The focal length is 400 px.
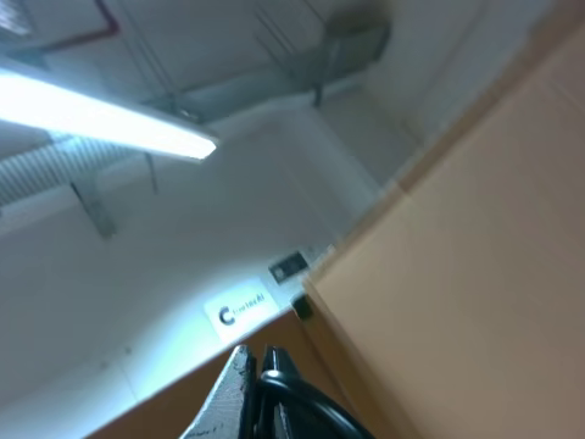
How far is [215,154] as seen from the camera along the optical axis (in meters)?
2.721

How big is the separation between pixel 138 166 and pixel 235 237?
2.456 ft

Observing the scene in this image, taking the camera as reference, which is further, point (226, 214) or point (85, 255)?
point (226, 214)

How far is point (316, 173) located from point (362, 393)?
6.438ft

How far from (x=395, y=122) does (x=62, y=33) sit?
6.432 ft

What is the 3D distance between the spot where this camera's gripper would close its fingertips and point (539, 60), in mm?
502

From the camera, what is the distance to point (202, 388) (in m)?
0.911

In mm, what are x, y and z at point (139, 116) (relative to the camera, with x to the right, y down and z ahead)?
(-619, -417, 1553)

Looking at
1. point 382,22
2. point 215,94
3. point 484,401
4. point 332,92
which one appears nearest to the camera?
point 484,401

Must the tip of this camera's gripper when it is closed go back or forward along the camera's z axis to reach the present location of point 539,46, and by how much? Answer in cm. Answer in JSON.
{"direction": "forward", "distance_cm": 35.5}

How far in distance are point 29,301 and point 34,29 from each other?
1458mm

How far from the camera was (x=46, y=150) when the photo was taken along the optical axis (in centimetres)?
156.5

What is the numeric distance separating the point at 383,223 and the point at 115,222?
203.7 cm

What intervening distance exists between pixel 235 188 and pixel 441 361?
6.730 ft

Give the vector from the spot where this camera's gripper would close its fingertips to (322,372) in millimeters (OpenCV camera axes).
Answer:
(80, 347, 899)

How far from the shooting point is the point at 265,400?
0.079 metres

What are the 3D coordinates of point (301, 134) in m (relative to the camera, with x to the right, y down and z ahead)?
(0.060, -0.593, 2.777)

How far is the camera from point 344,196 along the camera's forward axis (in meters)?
2.670

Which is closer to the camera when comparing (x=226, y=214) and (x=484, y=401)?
(x=484, y=401)

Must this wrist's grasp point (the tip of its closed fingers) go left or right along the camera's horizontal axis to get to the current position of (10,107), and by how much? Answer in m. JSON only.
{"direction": "left", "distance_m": 0.907}

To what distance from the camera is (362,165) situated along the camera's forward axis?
8.201 ft

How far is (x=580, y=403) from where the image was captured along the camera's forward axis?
57.6cm

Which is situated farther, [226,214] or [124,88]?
[226,214]

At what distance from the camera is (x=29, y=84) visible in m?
1.171

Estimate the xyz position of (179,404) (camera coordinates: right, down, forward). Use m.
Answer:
(-0.258, 0.422, 0.883)

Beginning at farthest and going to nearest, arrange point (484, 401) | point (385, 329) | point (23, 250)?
1. point (23, 250)
2. point (385, 329)
3. point (484, 401)

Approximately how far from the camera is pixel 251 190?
2.670 meters
